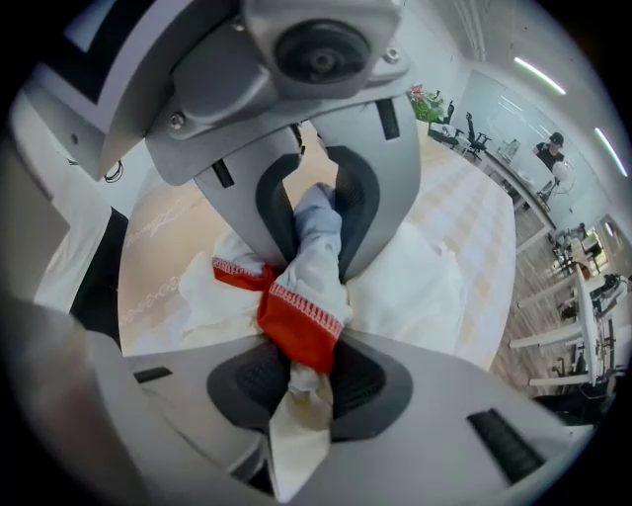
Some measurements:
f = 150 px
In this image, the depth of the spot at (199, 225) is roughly 7.6 inches.
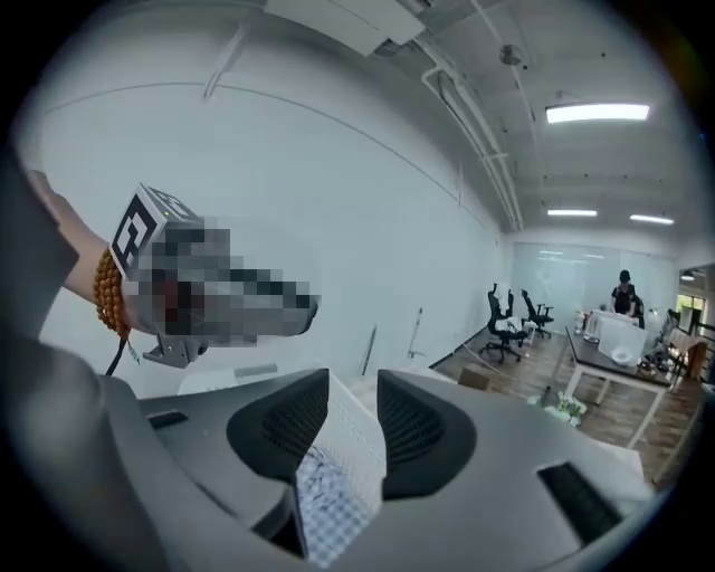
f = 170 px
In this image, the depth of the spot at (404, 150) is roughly 45.3 inches.
